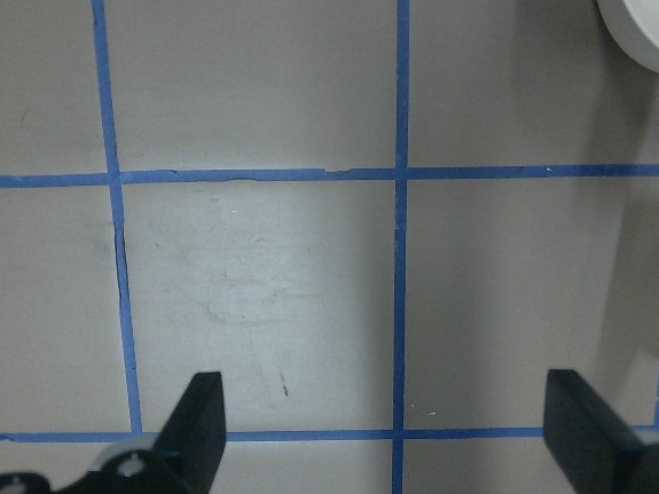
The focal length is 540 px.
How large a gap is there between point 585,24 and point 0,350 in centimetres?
56.7

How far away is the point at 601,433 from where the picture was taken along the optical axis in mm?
115

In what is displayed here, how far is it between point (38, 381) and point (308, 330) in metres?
0.248

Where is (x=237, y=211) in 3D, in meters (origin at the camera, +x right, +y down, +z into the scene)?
(-0.077, -0.030, 0.455)

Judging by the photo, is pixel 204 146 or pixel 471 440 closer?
pixel 204 146

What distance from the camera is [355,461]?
19.48 inches

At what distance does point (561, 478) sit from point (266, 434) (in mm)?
278

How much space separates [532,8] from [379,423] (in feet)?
1.227

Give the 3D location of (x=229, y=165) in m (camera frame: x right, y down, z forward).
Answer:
(-0.083, -0.067, 0.448)

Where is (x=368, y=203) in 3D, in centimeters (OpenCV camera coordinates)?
(3.3, -3.7, 45.1)

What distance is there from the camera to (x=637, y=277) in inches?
17.96

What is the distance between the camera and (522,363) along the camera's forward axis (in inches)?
18.64

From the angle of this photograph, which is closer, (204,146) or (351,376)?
(204,146)

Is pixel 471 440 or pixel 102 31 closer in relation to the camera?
pixel 102 31

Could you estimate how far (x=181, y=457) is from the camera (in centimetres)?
10.6

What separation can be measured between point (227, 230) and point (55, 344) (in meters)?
0.186

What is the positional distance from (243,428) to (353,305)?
15.3 centimetres

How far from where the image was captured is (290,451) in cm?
49.4

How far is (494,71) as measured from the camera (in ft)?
1.405

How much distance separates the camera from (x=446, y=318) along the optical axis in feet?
1.533

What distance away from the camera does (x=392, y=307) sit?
0.467 m
